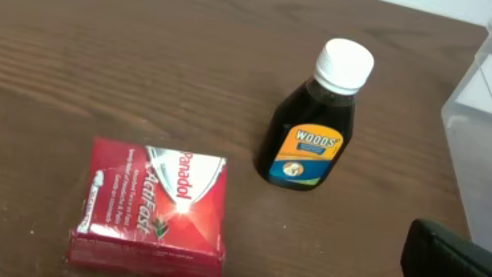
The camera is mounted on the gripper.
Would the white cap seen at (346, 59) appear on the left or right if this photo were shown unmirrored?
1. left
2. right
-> 2
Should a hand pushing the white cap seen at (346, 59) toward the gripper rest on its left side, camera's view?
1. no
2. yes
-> 1
